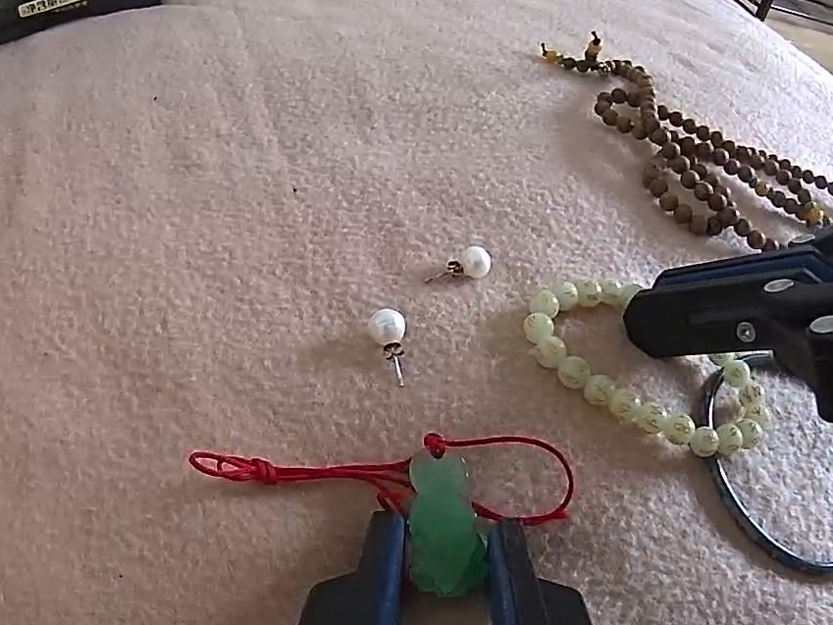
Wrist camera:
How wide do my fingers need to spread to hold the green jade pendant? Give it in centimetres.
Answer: 1.4
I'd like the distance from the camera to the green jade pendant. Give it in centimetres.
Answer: 11.3
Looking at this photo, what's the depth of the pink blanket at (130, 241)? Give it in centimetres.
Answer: 15.2
